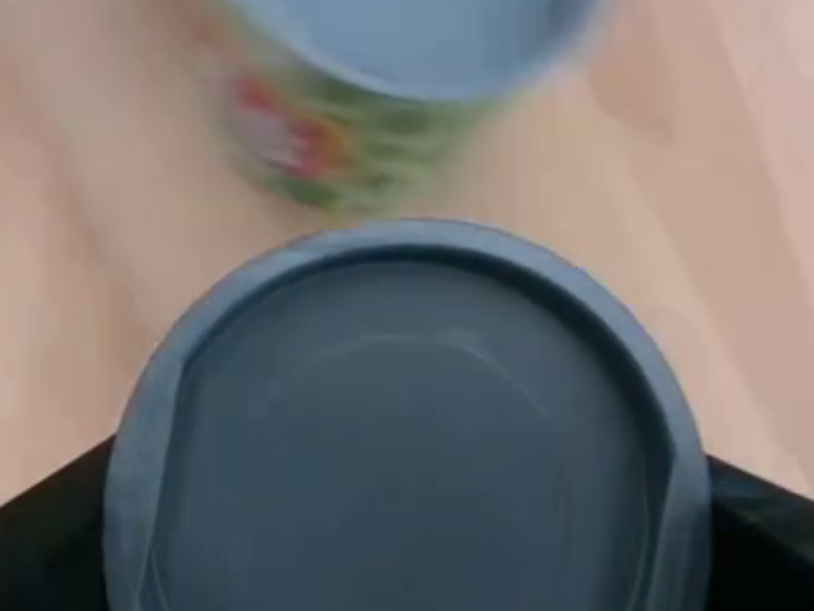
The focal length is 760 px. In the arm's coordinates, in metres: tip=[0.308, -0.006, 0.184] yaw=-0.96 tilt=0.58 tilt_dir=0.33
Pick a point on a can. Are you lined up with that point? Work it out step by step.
Can: pixel (409, 508)
Going straight down, the gripper lands at: (389, 449)
Error right in the picture ≈ -0.005 m (as if seen from straight overhead; perspective puts the point's pixel right of the landing spot)
Error up in the picture ≈ -0.007 m
Picture right, in the arm's axes = (cos(yaw), sin(yaw)) = (cos(-0.96), sin(-0.96)) = (0.574, -0.819)
Picture up, in the arm's axes = (-sin(yaw), cos(yaw)) = (0.819, 0.574)
Move = error right × picture right + error up × picture up = -0.005 × (0.574, -0.819) + (-0.007) × (0.819, 0.574) = (-0.009, 0.000) m
Target = tip + move = (0.308, -0.006) + (-0.009, 0.000) = (0.299, -0.006) m
Distance to move = √((-0.009)² + 0.000²) = 0.009 m
Lined up (within 0.02 m)? 0.009 < 0.02, so yes
